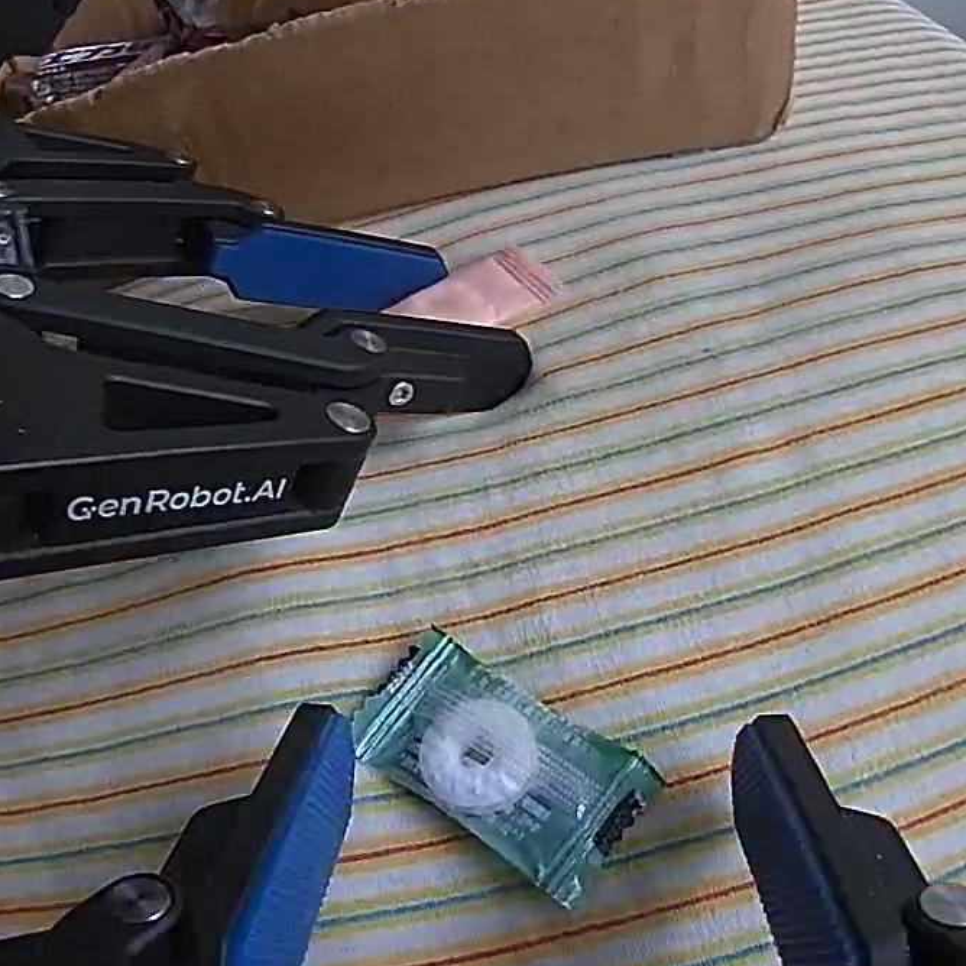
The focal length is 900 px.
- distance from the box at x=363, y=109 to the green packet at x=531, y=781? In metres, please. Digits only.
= 0.155
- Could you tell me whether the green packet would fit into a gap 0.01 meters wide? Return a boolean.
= false
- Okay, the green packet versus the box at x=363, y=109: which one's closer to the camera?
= green packet
